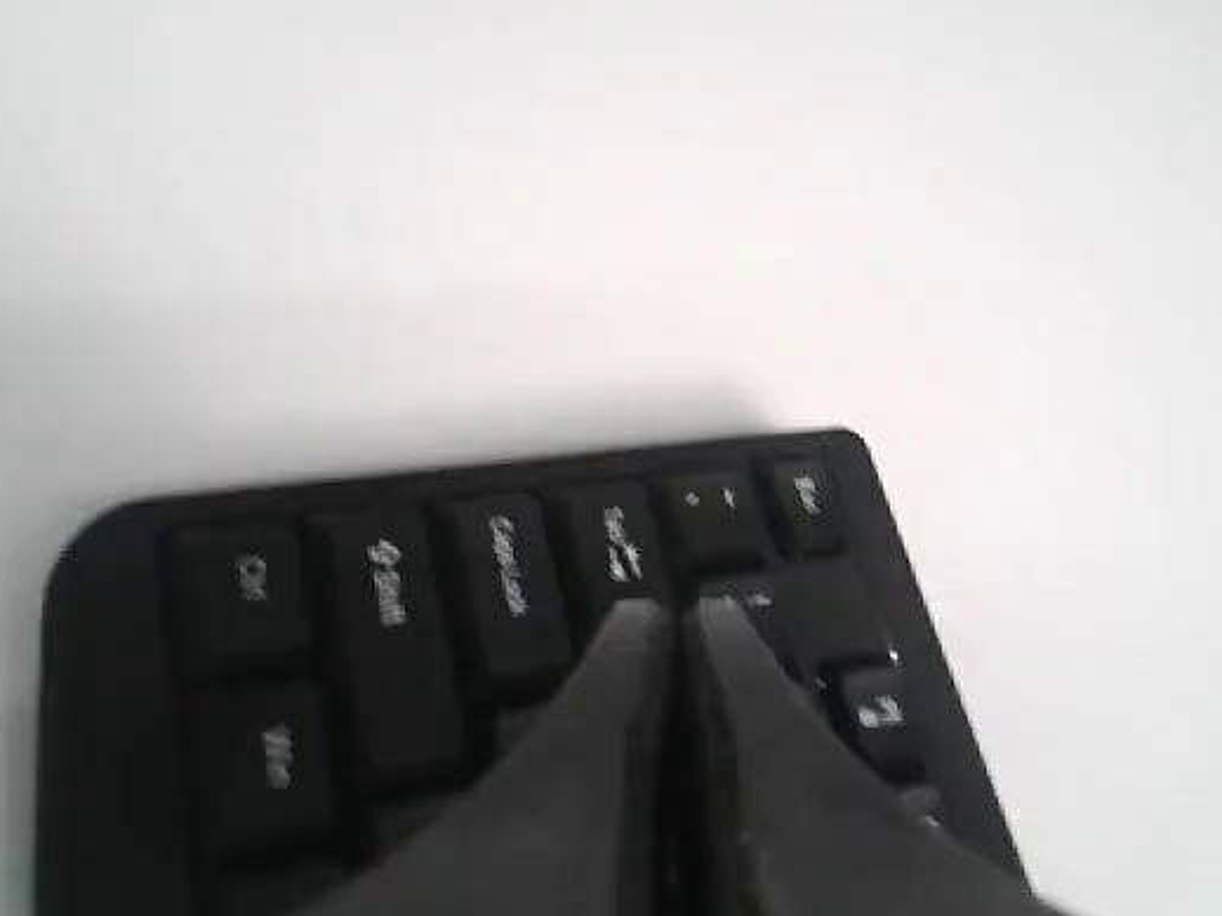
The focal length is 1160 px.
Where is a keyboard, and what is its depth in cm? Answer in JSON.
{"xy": [288, 669], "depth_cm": 16.5}
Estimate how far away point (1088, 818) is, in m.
0.228
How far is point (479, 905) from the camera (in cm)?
6.2
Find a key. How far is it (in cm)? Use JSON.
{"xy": [392, 669], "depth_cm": 16.8}
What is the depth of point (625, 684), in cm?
9.5
